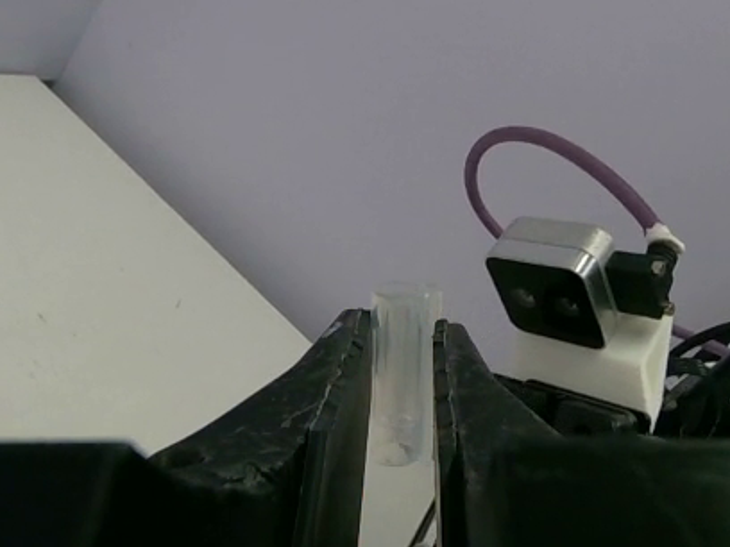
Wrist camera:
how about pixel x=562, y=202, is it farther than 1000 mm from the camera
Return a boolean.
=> false
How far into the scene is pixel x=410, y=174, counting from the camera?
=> around 790 mm
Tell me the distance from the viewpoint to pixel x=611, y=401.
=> around 238 mm
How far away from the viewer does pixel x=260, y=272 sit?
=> around 888 mm
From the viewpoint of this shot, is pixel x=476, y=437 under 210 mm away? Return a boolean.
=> true
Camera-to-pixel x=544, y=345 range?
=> around 259 mm
